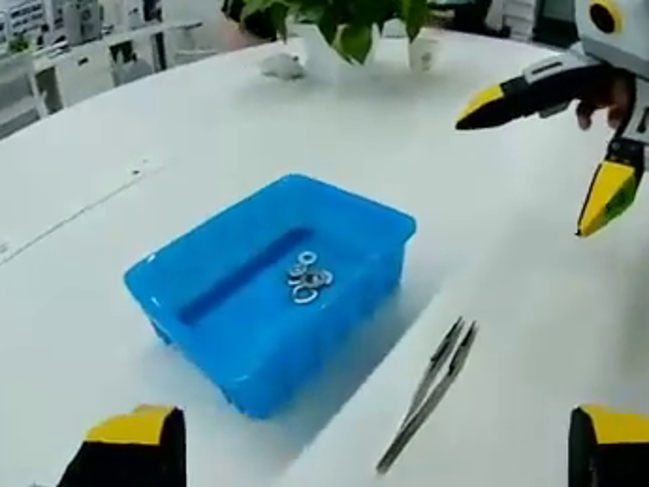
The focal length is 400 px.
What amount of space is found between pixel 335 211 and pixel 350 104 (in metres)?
0.396

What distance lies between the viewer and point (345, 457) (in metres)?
0.189

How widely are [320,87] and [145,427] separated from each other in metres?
0.744

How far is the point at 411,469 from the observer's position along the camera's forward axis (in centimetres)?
18.0

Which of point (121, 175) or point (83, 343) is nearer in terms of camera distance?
point (83, 343)

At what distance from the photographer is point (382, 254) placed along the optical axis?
25.1 cm

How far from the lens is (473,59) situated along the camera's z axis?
103.3cm

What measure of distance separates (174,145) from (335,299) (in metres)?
0.421

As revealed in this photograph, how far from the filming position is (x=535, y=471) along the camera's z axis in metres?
0.167

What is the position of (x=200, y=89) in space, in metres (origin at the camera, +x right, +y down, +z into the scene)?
(-0.278, -0.331, 0.792)

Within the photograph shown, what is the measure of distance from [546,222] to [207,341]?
0.324 m

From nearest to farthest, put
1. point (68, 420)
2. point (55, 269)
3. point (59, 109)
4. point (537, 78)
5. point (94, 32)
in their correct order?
1. point (68, 420)
2. point (537, 78)
3. point (55, 269)
4. point (59, 109)
5. point (94, 32)

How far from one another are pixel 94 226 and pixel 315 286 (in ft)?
0.855

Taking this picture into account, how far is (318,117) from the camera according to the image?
0.589 metres

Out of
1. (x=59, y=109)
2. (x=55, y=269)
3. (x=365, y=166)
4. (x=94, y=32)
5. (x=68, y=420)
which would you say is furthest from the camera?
(x=94, y=32)

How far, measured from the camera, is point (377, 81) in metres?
0.770

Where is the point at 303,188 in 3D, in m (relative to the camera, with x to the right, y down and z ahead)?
(-0.017, -0.045, 0.324)

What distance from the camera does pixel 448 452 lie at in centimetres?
18.5

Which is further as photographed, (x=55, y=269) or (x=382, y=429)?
(x=55, y=269)

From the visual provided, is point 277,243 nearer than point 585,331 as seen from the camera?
No

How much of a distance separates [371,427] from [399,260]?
0.122m

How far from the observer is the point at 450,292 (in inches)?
11.19

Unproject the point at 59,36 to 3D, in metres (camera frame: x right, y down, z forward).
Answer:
(-2.249, -1.642, 2.396)
